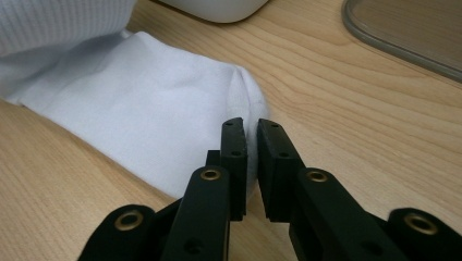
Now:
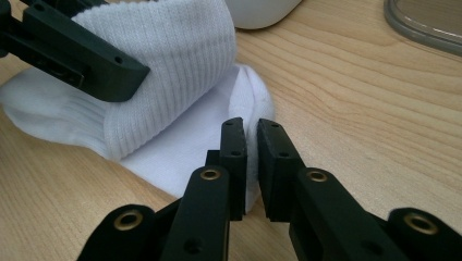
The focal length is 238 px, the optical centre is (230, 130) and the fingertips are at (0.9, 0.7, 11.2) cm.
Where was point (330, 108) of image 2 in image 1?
[286, 98]
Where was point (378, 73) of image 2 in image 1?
[331, 69]
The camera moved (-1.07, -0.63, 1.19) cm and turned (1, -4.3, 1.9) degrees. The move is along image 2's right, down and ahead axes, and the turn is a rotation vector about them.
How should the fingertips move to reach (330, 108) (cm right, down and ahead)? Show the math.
In image 1: (286, 98)
Lens distortion: small
With the camera's turn undone = (286, 98) rotated by (-1, 4.3, -1.9) degrees = (304, 99)
Parallax in x = 304 - 330 = -26 px
Pixels from centre = 304 - 230 = 74 px
Depth = (focal length × move right - pixels from centre × move ahead) / parallax = (238 × (-1.07) - 74 × 1.19) / (-26) = (-254.66 - 88.06) / (-26) = -342.72 / (-26) = 13.2 cm
Right of the camera = (x - centre x) × depth / focal length = (330 - 230) × 13.2 / 238 = 5.5 cm
Down from the camera = (y - centre y) × depth / focal length = (108 - 130) × 13.2 / 238 = -1.2 cm
Offset = (right, down, depth) - fingertips = (5.5, -1.2, 13.2) - (0.9, 0.7, 11.2) = (4.6, -1.9, 2.0) cm
Would closing now pinch that exact spot? no
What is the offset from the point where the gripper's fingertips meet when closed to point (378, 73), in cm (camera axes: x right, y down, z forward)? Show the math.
In image 1: (331, 69)
Lens distortion: small
With the camera's turn undone = (331, 69) rotated by (-1, 4.3, -1.9) degrees = (350, 68)
Parallax in x = 350 - 378 = -28 px
Pixels from centre = 350 - 230 = 120 px
Depth = (focal length × move right - pixels from centre × move ahead) / parallax = (238 × (-1.07) - 120 × 1.19) / (-28) = (-254.66 - 142.8) / (-28) = -397.46 / (-28) = 14.2 cm
Right of the camera = (x - centre x) × depth / focal length = (378 - 230) × 14.2 / 238 = 8.8 cm
Down from the camera = (y - centre y) × depth / focal length = (73 - 130) × 14.2 / 238 = -3.4 cm
Offset = (right, down, depth) - fingertips = (8.8, -3.4, 14.2) - (0.9, 0.7, 11.2) = (7.9, -4.1, 3.0) cm
Would closing now pinch that exact spot? no
